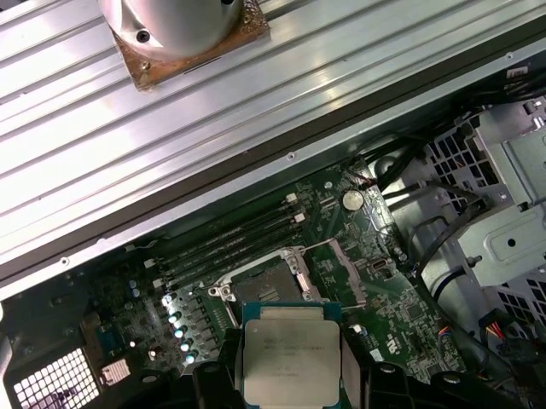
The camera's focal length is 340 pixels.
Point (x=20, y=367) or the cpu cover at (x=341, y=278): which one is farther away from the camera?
I think the cpu cover at (x=341, y=278).
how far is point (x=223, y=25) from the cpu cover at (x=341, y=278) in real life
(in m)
roughly 0.281 meters
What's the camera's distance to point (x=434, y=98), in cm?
It's roughly 18.8 centimeters from the lens.
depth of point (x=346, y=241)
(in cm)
Close to 33.1 centimeters.
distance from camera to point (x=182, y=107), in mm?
364 millimeters from the camera.
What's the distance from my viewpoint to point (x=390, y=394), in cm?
It's roughly 9.4 centimeters from the lens.
